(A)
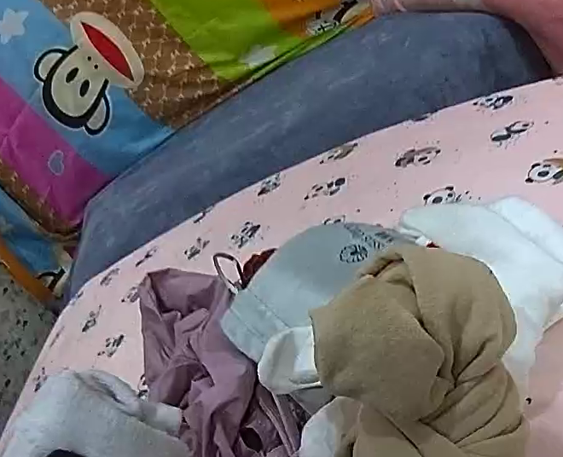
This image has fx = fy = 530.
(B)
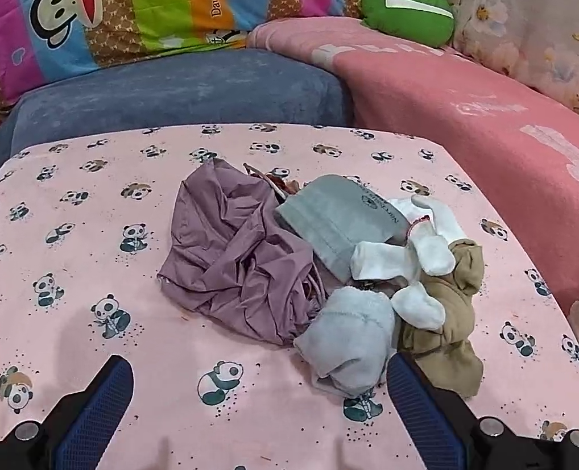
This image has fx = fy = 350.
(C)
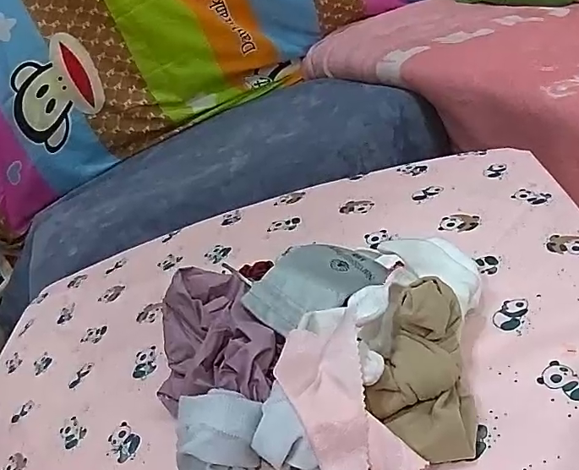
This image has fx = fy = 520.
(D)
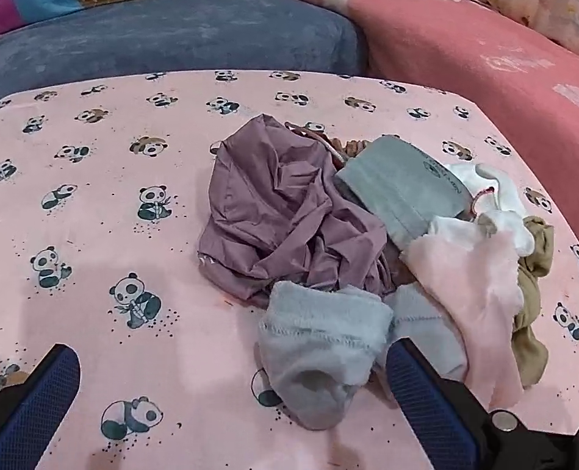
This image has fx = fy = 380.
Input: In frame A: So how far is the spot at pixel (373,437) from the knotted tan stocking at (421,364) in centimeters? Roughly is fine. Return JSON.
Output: {"answer_cm": 2}
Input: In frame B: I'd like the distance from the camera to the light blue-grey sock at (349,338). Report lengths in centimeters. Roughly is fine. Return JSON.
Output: {"answer_cm": 17}
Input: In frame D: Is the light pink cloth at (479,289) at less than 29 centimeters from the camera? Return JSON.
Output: {"answer": true}
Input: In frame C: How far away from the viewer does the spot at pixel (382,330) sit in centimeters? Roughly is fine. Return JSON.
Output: {"answer_cm": 27}
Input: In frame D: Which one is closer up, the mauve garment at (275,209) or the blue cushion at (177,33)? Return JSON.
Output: {"answer": "mauve garment"}
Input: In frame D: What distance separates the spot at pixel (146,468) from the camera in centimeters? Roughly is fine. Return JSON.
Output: {"answer_cm": 14}
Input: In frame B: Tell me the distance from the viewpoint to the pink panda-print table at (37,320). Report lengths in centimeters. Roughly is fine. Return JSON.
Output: {"answer_cm": 21}
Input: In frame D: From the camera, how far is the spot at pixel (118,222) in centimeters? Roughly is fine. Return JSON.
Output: {"answer_cm": 24}
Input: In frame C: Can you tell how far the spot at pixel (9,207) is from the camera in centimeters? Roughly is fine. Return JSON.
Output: {"answer_cm": 96}
